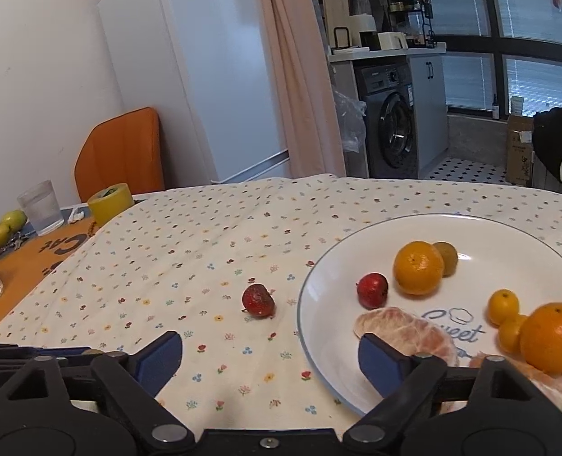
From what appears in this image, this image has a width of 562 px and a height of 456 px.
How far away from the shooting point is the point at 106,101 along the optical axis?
1.21 metres

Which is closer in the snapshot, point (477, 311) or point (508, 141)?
point (477, 311)

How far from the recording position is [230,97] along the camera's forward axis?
1.03 metres

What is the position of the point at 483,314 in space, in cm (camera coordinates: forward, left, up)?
(20.9, -15.0, -6.0)

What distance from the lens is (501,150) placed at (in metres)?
2.13

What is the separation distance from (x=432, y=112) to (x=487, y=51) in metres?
0.76

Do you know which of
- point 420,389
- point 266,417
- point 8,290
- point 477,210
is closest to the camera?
point 420,389

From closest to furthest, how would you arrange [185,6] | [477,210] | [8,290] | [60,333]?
1. [60,333]
2. [477,210]
3. [8,290]
4. [185,6]

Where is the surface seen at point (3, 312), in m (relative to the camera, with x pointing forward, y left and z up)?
(0.349, 0.398, -0.111)

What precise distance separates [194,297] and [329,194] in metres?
0.22

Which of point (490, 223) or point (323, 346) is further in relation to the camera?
point (490, 223)

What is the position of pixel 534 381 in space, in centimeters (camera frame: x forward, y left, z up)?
(11.8, -12.7, -7.2)

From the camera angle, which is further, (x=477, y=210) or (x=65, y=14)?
(x=65, y=14)

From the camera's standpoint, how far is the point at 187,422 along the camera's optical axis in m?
0.18

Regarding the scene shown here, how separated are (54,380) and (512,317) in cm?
23.3

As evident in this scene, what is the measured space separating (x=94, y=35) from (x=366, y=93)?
4.170 feet

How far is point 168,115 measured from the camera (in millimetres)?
1055

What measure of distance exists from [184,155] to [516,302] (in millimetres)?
1075

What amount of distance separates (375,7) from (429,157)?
1331 mm

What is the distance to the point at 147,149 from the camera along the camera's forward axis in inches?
40.66

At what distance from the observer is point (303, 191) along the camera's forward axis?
0.47 meters

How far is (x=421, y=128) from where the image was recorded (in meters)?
2.04

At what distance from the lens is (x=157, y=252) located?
401mm
